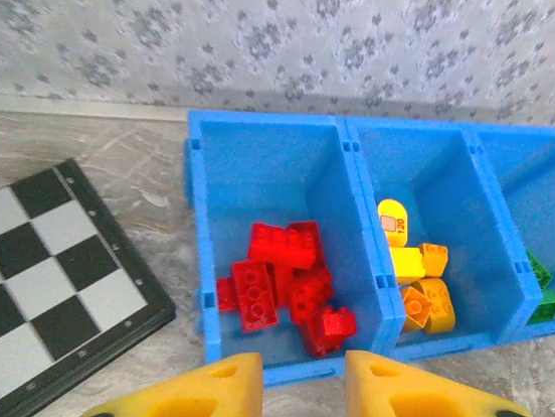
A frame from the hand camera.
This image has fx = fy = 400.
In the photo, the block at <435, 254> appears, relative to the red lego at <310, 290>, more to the right.
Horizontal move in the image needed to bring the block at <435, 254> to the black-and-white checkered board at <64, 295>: left.
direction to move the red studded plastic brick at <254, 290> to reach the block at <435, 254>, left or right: right
